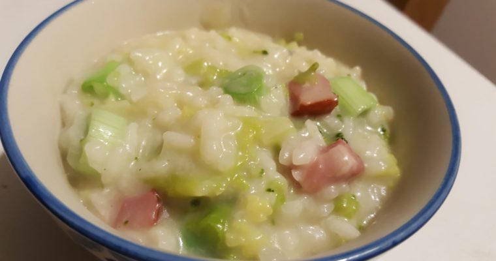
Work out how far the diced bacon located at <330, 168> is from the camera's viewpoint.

21.1 cm

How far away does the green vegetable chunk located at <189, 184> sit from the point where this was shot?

19.8 cm

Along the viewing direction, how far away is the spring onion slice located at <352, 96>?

23.9 cm

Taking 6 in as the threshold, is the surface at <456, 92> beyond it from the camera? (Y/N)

Y

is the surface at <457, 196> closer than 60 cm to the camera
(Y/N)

Y

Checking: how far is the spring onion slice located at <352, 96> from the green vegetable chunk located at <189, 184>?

6.9 cm

